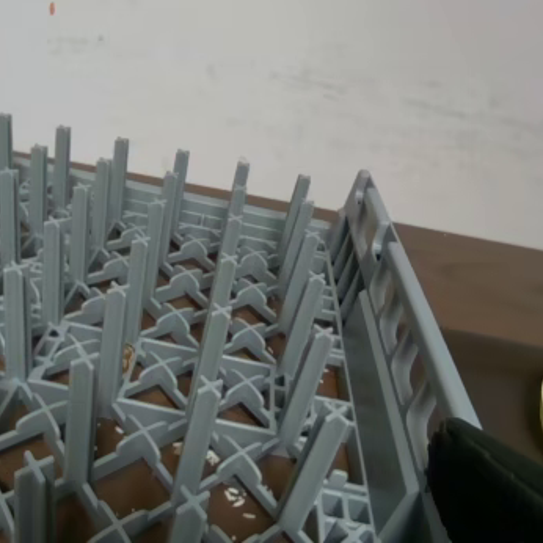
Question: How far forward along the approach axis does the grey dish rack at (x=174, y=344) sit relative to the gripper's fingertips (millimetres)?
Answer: 226

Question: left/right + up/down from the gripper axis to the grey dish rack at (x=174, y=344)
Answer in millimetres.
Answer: left: 19; down: 138

